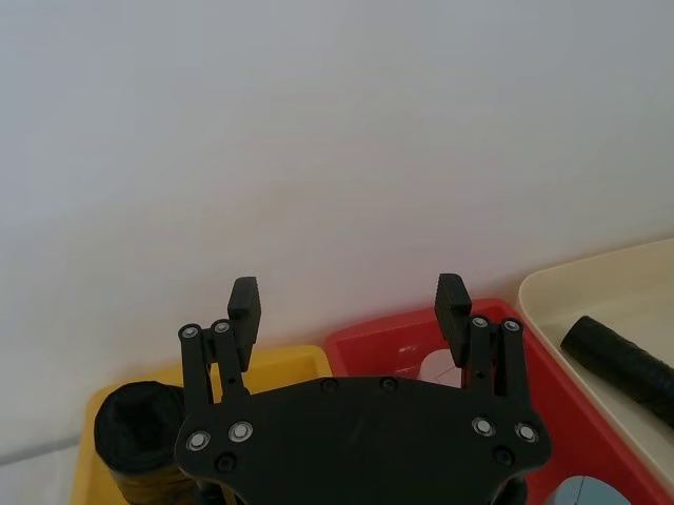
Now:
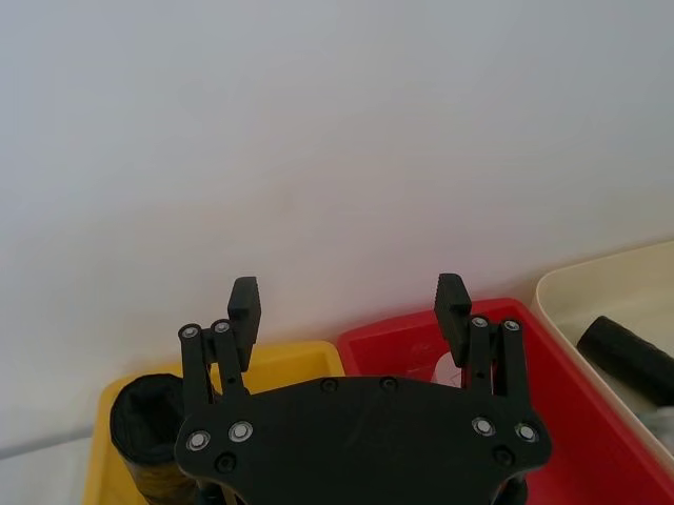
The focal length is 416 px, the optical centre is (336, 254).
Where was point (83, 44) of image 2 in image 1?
[64, 53]
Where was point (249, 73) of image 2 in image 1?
[232, 80]
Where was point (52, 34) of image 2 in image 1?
[32, 42]
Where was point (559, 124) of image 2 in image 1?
[540, 129]
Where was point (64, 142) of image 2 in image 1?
[46, 150]
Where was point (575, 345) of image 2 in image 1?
[558, 345]
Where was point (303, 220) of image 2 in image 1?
[289, 225]
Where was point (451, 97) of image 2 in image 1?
[433, 103]
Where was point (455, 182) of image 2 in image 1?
[439, 186]
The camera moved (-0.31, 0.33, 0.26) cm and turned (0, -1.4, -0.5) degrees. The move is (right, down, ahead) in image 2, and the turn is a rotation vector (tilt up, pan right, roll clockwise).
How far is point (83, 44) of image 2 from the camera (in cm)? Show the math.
Match in image 1: (64, 53)
Lens distortion: small
With the camera's turn undone = (64, 53) rotated by (0, 1.4, 0.5) degrees = (80, 54)
Disparity in y = 54 - 44 = 10 px
Pixels from centre = 54 - 254 = -200 px
Depth = (focal length × move down - pixels from centre × move ahead) / disparity = (416 × 0.33 - (-200) × 0.26) / 10 = (137.28 - (-52)) / 10 = 189.28 / 10 = 18.9 cm
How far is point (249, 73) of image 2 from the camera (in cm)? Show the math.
Match in image 1: (232, 80)
Lens distortion: small
With the camera's turn undone = (232, 80) rotated by (0, 1.4, 0.5) degrees = (244, 80)
Disparity in y = 80 - 73 = 7 px, too small to triangulate
Depth ≈ 22.3 cm
